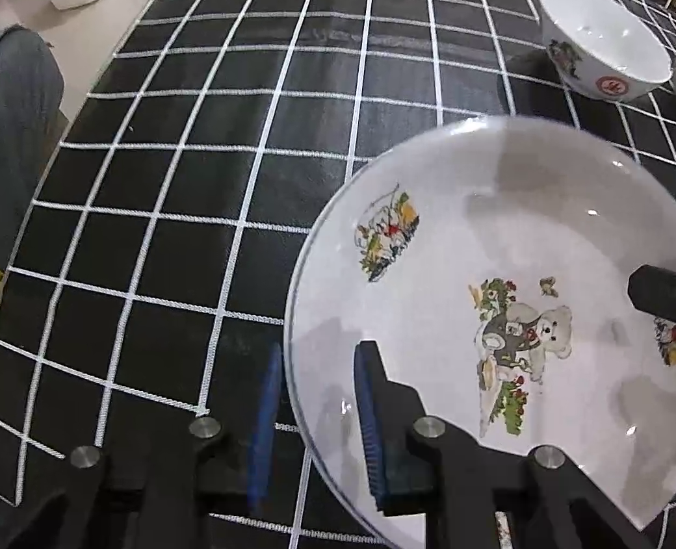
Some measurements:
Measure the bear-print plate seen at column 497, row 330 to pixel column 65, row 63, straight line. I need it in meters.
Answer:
1.346 m
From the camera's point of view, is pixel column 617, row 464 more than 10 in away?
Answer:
No
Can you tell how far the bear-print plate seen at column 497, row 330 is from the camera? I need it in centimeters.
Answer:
15.9 cm
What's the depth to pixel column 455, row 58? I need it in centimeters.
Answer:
24.2 cm
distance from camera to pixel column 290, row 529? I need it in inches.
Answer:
5.7 in
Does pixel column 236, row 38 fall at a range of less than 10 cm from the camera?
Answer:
No
